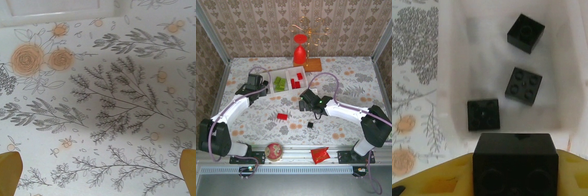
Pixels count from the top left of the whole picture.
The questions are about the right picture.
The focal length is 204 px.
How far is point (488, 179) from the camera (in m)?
0.075
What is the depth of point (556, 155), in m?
0.075
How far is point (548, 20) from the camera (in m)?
0.237
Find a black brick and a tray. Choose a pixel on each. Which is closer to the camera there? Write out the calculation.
Black brick: at (515, 168), depth ≈ 7.4 cm
Tray: at (586, 72), depth ≈ 15.8 cm
Depths: 7.4 < 15.8
Closer to the camera: black brick
